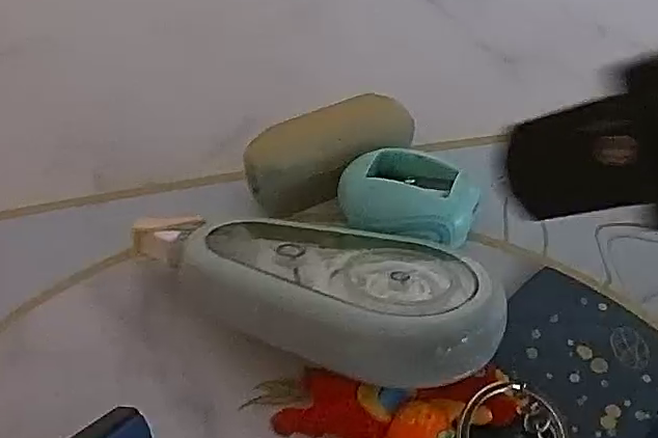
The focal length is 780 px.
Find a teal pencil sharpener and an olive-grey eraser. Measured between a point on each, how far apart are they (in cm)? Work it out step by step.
Teal pencil sharpener: at (408, 194), depth ≈ 21.0 cm
Olive-grey eraser: at (332, 149), depth ≈ 22.3 cm
Gap in the image plane ≈ 2.5 cm
Depth gap = 22.3 - 21.0 = 1.3 cm
Total distance = sqrt(gap in the image plane^2 + depth gap^2) = sqrt(2.5^2 + 1.3^2) = 2.8 cm
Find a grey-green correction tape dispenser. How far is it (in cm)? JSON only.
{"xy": [345, 301], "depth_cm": 17.7}
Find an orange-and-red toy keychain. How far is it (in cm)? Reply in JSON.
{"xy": [376, 421], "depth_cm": 17.2}
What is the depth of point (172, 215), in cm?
22.8
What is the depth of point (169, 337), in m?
0.20
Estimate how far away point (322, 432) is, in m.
0.17
